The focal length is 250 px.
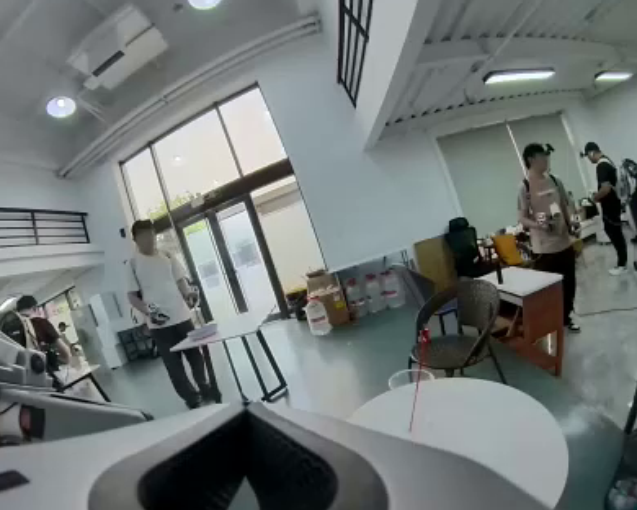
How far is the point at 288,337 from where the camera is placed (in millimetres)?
3558

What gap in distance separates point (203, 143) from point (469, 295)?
5061mm

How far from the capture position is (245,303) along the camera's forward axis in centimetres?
461.3

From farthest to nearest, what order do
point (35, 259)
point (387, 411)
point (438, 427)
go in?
point (35, 259) > point (387, 411) > point (438, 427)

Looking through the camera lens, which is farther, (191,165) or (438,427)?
(191,165)

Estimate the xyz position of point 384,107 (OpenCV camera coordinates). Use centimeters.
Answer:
(82.7, -171.0, 279.4)

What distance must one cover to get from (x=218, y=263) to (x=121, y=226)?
2.303 meters

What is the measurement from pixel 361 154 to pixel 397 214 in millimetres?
1168

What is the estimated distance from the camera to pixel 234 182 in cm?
449.6

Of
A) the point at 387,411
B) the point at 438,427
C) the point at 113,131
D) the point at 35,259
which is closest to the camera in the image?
the point at 438,427

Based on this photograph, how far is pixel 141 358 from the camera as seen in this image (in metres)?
3.730

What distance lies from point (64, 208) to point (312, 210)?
5.327m

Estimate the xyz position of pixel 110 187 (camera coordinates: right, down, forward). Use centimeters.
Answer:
(-439.9, -166.1, 413.2)

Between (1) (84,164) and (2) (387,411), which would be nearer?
(2) (387,411)

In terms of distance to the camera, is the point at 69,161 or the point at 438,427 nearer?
the point at 438,427

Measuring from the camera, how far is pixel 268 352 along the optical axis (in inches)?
81.01

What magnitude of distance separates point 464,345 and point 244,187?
4269 millimetres

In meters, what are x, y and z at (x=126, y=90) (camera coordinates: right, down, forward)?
(-3.470, -3.426, 3.501)

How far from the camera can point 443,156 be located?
14.083ft

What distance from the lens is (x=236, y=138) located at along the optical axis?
4480 millimetres

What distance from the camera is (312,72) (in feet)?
13.718

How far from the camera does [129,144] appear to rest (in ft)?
13.584

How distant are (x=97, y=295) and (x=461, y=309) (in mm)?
5940
